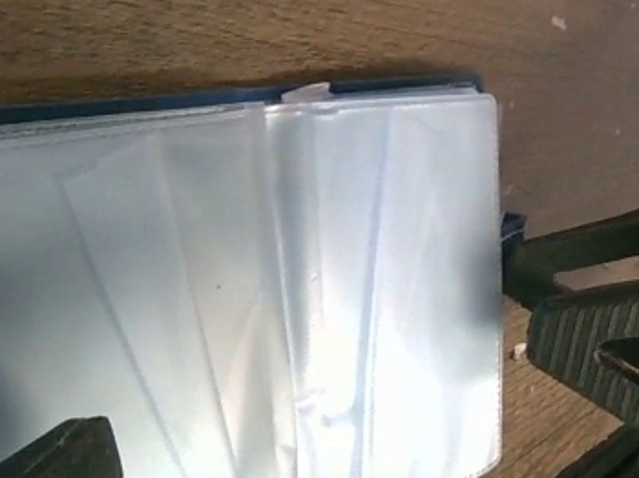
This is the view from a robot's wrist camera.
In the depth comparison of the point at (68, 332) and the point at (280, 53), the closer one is the point at (68, 332).
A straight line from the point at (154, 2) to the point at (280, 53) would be 2.9 centimetres long.
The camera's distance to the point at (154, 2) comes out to 12.3 centimetres.
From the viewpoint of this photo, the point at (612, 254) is 19.3 centimetres away.
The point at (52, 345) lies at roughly 10.9 centimetres from the camera.
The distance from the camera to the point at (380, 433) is 16.0 centimetres.
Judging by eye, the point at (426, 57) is 17.6 centimetres from the camera.
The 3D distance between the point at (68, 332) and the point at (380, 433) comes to 7.6 centimetres.
